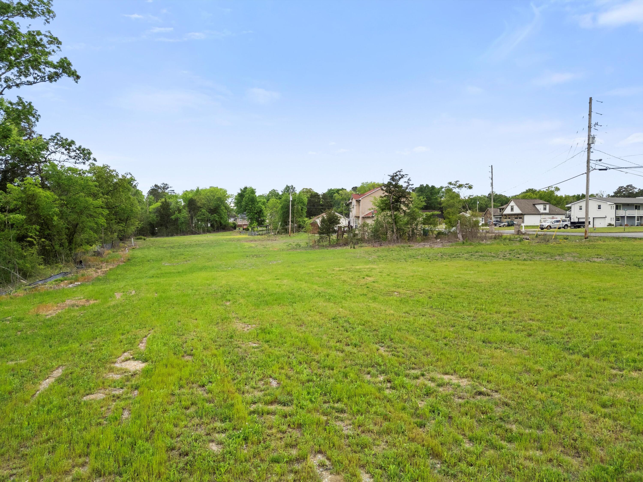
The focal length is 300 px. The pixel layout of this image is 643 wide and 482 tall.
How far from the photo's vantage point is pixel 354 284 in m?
11.8

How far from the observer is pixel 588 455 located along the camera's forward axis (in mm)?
3047

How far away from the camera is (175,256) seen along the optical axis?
24.8m

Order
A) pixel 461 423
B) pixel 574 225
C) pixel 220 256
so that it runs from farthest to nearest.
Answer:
1. pixel 574 225
2. pixel 220 256
3. pixel 461 423

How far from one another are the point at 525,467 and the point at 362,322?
179 inches

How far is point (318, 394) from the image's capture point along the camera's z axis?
14.1 ft

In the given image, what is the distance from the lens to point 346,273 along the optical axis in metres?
14.5

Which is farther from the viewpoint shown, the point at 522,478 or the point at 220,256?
the point at 220,256

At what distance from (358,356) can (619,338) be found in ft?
16.4

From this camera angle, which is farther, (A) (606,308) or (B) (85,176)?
(B) (85,176)

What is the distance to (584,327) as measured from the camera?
636 centimetres

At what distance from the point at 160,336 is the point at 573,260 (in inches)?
719

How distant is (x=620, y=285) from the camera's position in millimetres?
9695

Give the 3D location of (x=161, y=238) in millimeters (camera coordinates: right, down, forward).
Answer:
(-31331, -399, 59250)

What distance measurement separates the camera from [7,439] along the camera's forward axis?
346cm

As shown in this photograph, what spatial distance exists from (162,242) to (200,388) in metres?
47.9

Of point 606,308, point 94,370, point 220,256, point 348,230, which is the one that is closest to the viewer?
point 94,370

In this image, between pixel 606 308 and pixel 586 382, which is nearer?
pixel 586 382

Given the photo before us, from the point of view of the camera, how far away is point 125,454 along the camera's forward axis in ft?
10.4

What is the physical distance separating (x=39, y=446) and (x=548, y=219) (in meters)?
52.1

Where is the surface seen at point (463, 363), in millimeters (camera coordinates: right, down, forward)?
(2398, 2069, 5094)

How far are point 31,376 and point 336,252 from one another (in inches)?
797

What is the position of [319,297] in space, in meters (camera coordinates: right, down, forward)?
(-0.05, 1.85, 9.86)
